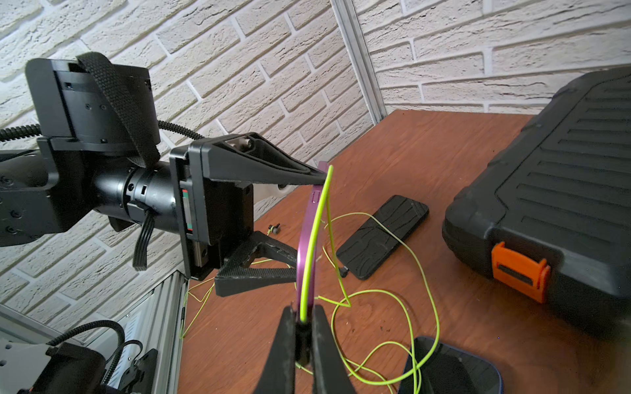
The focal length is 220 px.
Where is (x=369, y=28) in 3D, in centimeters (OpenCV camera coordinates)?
(16.8, -39.6, 56.9)

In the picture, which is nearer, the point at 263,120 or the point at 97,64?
the point at 97,64

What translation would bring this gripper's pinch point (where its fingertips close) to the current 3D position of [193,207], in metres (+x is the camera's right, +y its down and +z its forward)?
(-0.080, -0.041, 0.064)

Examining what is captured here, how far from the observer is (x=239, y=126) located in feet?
1.86

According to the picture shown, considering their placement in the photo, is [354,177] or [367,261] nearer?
[367,261]

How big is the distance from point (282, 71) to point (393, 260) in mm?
499

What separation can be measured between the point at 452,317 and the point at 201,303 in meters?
0.43

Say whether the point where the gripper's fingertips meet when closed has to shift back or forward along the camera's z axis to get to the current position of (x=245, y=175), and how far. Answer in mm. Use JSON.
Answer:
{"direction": "forward", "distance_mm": 57}

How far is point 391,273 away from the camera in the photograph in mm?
287

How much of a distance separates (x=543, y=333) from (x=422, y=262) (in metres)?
0.11

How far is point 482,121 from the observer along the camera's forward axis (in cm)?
40.8

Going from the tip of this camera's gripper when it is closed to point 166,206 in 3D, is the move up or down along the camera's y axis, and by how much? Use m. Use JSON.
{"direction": "up", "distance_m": 0.042}

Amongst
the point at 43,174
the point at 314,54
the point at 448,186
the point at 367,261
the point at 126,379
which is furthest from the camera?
the point at 314,54

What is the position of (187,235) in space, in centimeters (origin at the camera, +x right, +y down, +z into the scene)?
(-9.0, 3.1, 17.1)

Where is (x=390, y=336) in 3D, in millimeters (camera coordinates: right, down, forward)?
(92, 143, 237)

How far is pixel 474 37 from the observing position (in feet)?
1.27

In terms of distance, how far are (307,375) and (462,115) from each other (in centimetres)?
54.2

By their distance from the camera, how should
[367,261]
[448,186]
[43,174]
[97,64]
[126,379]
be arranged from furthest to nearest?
[126,379]
[448,186]
[367,261]
[43,174]
[97,64]

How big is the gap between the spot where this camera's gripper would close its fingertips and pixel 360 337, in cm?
19.7

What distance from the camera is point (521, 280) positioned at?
0.18 metres

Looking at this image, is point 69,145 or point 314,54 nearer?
point 69,145

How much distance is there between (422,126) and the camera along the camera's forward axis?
49.8cm

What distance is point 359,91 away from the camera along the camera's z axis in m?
0.68

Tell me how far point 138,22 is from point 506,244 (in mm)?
662

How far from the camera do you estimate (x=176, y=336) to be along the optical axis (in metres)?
0.42

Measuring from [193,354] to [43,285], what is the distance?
44.0 cm

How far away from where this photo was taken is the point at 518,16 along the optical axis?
12.86 inches
